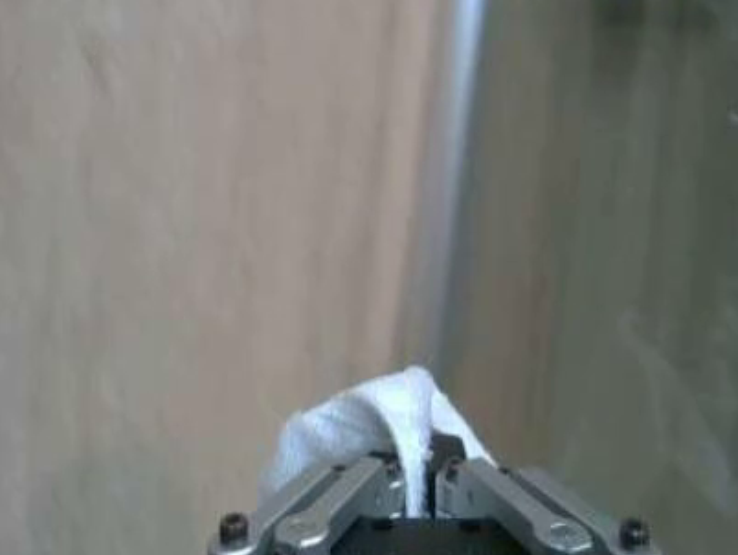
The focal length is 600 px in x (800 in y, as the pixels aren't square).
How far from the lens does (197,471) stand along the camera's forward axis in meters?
0.316

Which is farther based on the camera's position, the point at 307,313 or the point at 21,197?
the point at 307,313

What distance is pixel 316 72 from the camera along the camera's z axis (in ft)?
1.199

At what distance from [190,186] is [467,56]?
316mm

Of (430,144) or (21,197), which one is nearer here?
(21,197)

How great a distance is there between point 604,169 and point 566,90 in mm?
64

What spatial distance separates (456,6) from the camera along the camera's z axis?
0.517 m

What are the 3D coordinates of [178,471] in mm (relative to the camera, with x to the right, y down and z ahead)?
(-96, 73, 305)

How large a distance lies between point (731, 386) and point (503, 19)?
302 millimetres

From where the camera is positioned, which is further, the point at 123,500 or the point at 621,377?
the point at 621,377

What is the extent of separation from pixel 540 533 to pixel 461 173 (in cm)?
42.1

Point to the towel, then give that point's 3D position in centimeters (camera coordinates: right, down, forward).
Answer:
(371, 429), at (0.1, 3.4, 18.2)

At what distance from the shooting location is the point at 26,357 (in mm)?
234

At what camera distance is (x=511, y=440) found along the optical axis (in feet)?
1.728

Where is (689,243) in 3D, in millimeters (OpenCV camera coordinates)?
(263, -21, 479)

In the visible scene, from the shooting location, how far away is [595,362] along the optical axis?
1.656 feet

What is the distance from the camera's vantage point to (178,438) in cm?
30.3

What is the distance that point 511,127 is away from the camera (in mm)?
533
